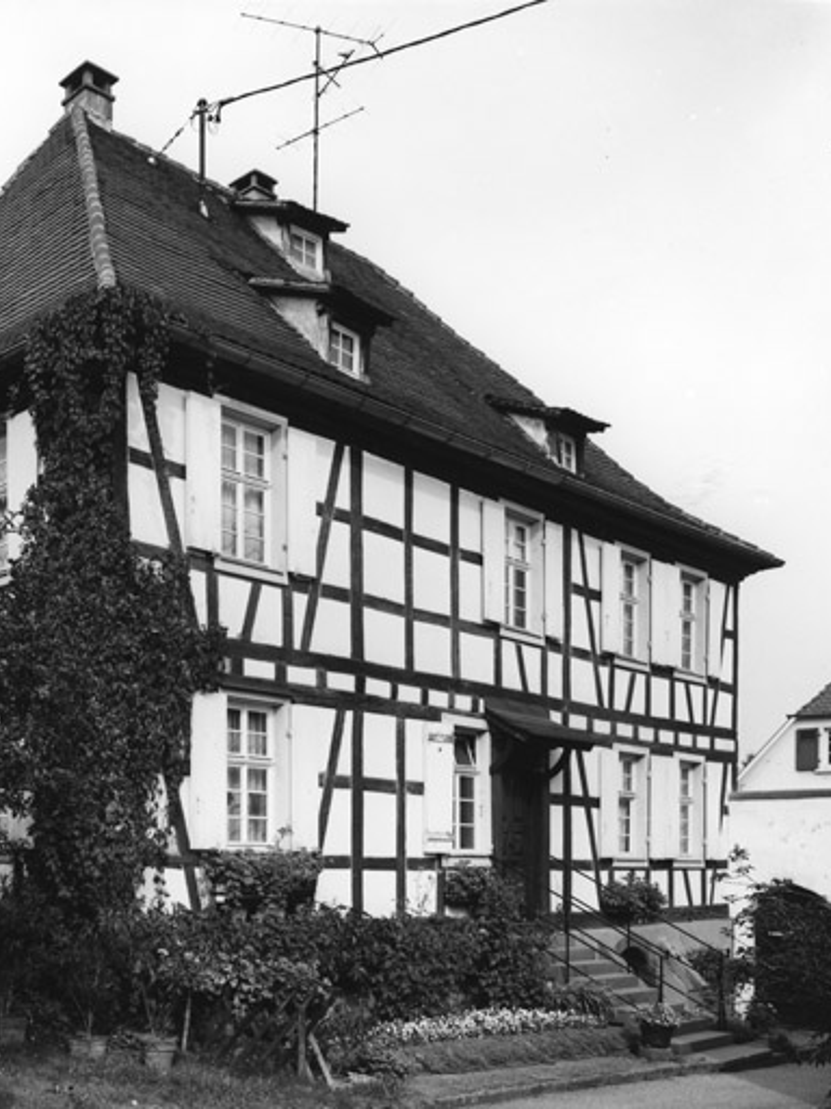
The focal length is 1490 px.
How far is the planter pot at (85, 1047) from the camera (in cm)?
1163.7
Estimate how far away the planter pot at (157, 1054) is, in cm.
1165.6
